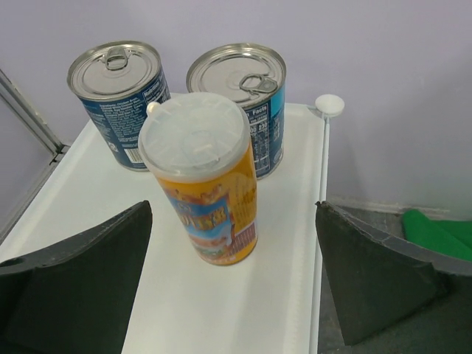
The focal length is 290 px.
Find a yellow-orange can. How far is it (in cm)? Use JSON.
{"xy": [195, 147], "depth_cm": 15.8}
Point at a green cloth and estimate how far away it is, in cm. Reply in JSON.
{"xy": [448, 237], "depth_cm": 53.0}
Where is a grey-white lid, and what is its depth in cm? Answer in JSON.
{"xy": [245, 73], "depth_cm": 24.9}
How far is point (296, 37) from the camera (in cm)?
37.2
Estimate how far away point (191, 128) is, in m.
0.167
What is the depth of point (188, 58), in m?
0.442
